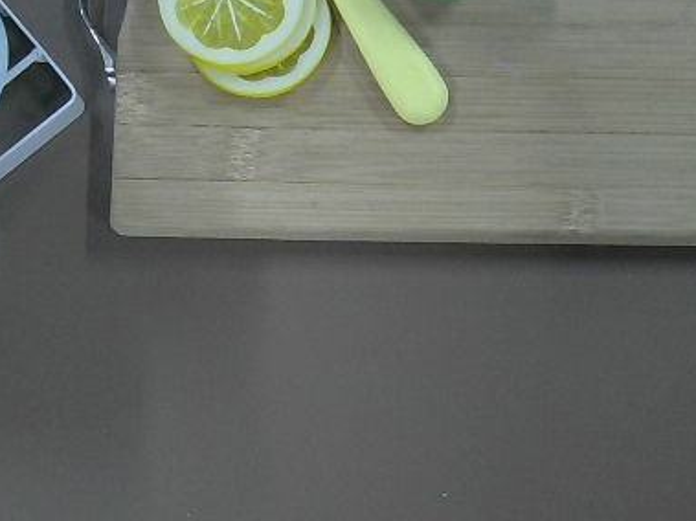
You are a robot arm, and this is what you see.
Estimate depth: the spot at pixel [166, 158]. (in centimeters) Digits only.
34.1
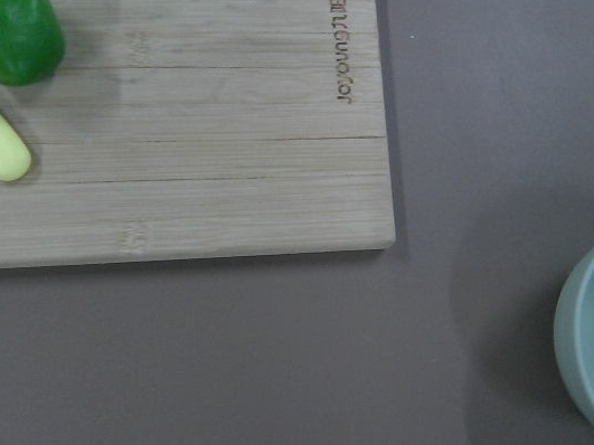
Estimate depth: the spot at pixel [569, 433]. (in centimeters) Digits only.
29.5
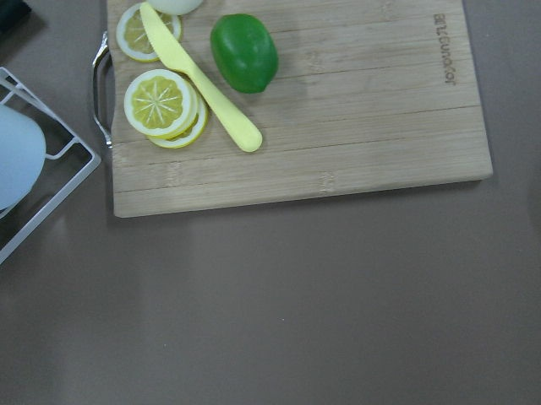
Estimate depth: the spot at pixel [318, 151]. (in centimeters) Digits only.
34.3
